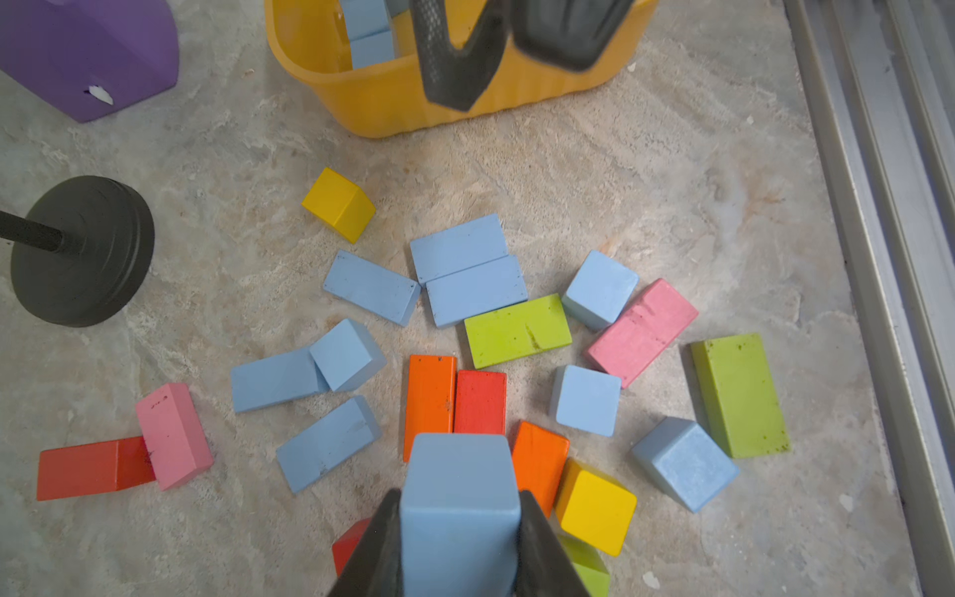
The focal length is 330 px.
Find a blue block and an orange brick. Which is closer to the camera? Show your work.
Blue block: at (459, 511), depth ~ 7.7 cm
Orange brick: at (432, 371), depth ~ 19.9 cm
Comparison: 7.7 < 19.9
Closer to the camera: blue block
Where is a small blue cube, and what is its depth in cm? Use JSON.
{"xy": [585, 399], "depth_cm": 17.2}
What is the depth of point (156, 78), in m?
0.26
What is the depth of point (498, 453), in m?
0.09
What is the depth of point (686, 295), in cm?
20.2
